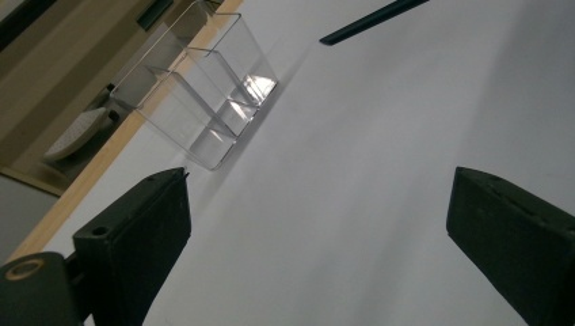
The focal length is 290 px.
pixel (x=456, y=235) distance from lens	92mm
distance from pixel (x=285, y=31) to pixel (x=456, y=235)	351mm
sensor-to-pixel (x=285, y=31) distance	380mm
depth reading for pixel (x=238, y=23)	267mm
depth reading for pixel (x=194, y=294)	237mm
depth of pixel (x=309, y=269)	209mm
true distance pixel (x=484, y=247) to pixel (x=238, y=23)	259mm
